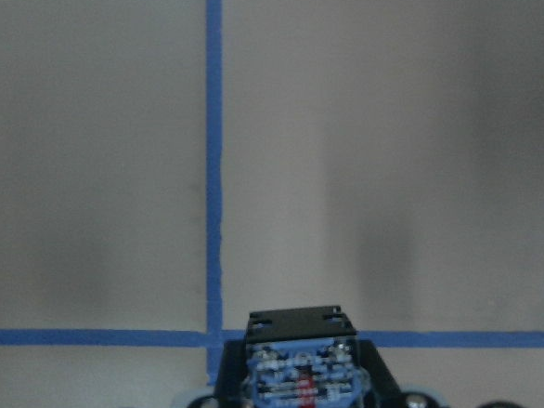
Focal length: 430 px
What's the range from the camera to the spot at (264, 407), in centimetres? I'd say 12.1 centimetres.
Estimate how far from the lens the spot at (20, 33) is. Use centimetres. The camera is 25.5 centimetres from the spot at (20, 33).
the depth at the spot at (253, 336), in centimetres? It's 12.9 centimetres away.
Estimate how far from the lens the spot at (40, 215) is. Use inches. The depth is 10.0 inches.
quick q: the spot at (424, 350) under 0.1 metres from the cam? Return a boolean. False
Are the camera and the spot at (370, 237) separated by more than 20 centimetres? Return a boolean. True
